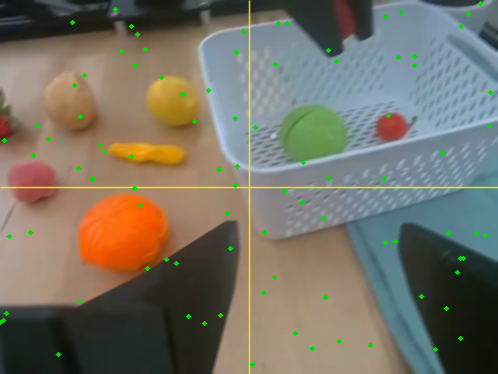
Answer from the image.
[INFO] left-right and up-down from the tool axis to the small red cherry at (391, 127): 7 cm to the right; 0 cm up
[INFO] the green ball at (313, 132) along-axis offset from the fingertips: 15 cm
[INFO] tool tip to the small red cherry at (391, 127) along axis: 18 cm
